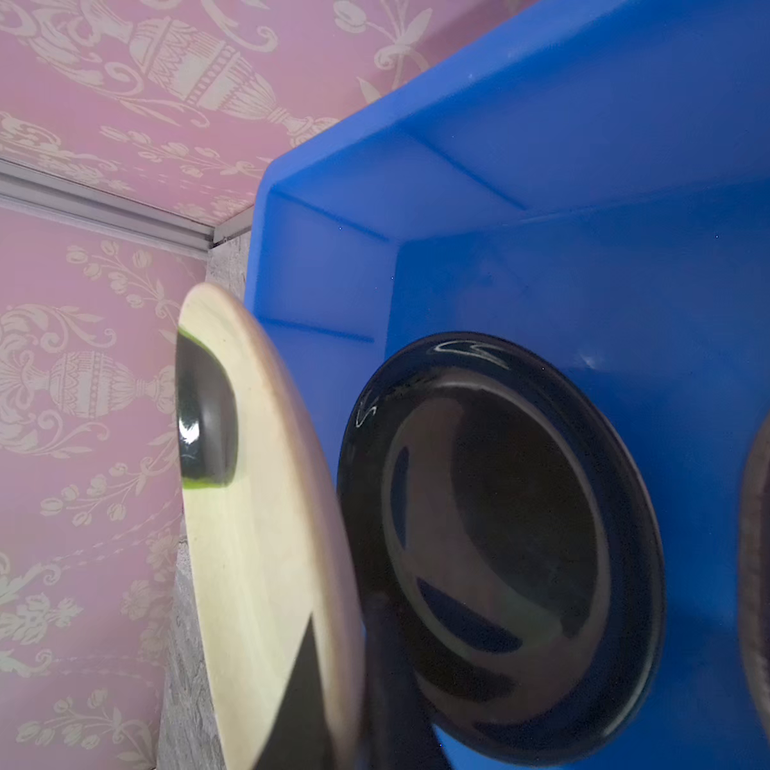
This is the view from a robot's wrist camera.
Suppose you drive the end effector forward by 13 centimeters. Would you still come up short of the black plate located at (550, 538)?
Nope.
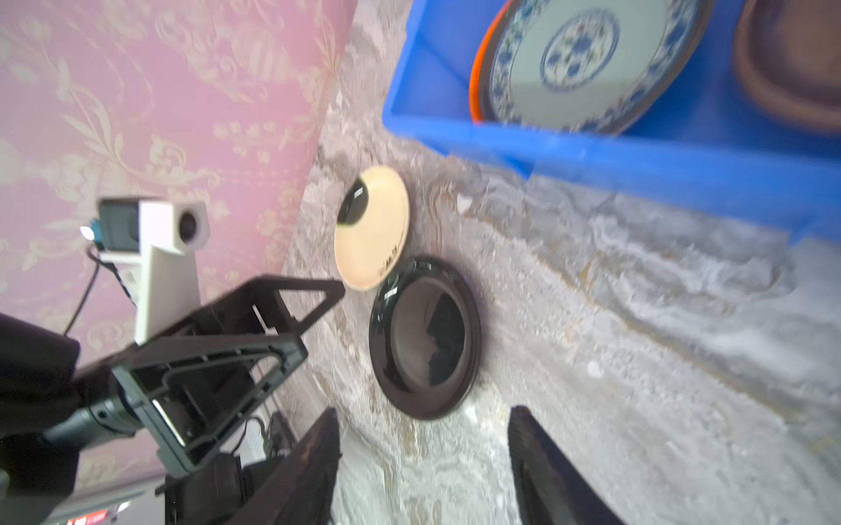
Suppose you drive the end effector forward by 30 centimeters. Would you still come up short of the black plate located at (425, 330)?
Nope.
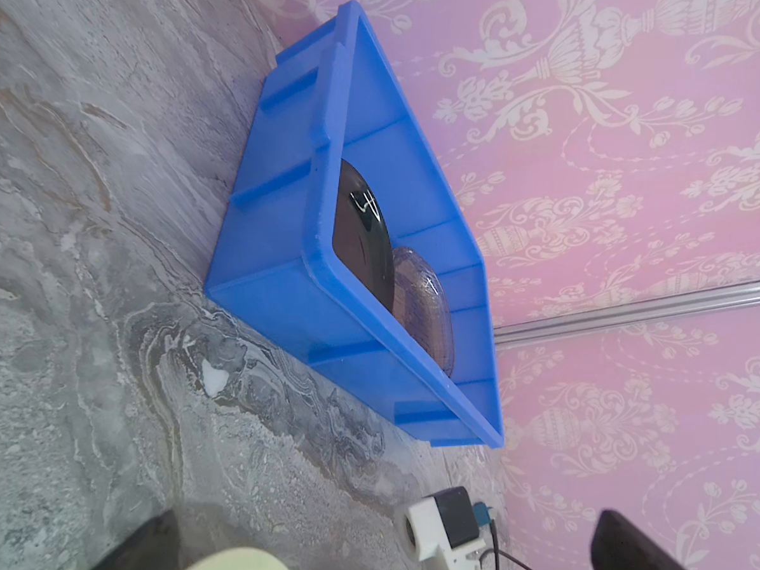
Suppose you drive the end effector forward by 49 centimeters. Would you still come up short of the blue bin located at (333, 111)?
Nope.
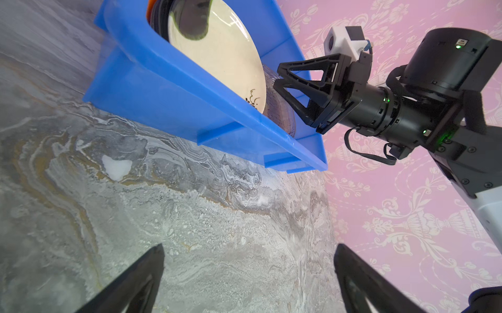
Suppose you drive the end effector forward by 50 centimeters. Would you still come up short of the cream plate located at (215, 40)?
Nope.
